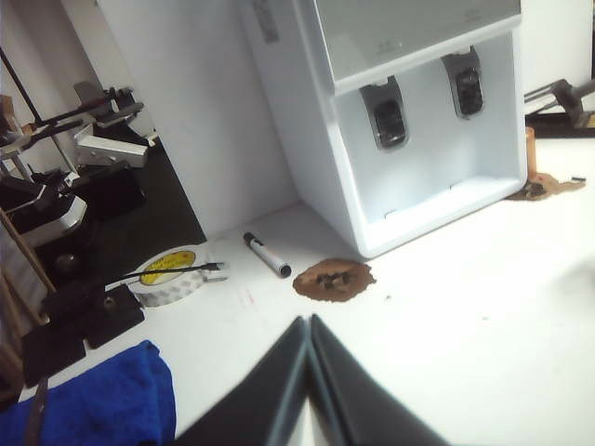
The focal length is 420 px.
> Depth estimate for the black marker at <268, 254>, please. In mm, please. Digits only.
615
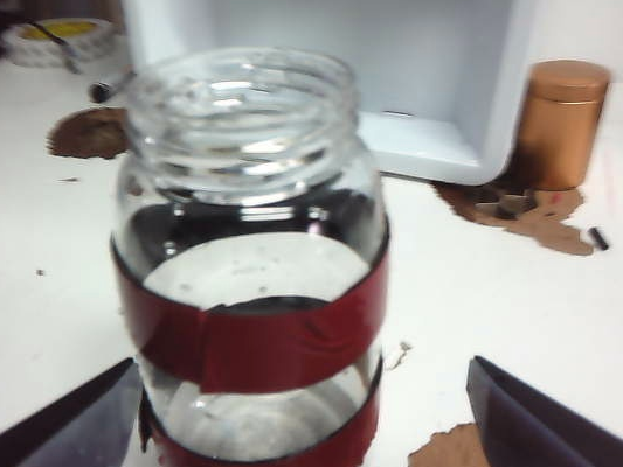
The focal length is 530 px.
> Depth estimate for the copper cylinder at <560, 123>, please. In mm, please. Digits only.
310
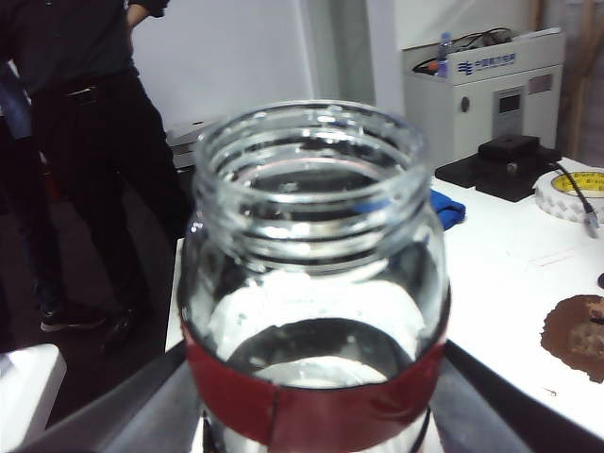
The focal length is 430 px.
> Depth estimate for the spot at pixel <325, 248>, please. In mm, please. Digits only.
76
